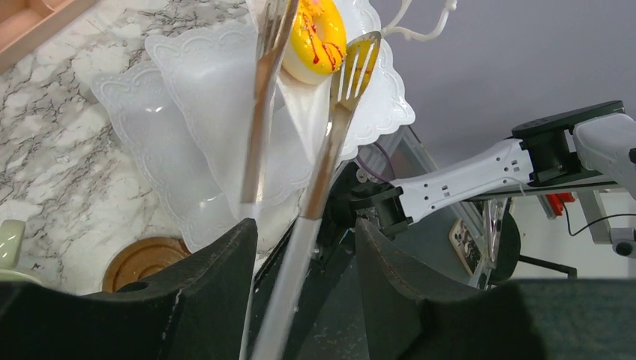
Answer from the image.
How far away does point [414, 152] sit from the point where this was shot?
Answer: 770mm
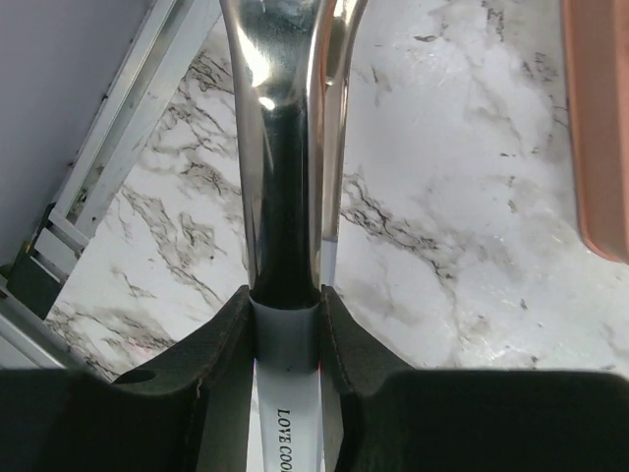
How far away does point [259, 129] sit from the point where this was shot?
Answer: 98mm
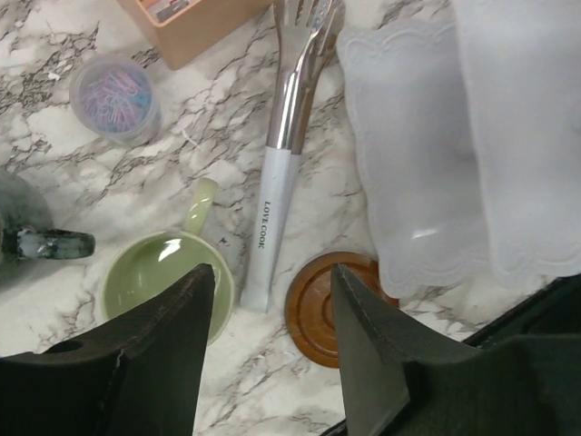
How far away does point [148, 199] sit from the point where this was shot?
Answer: 340mm
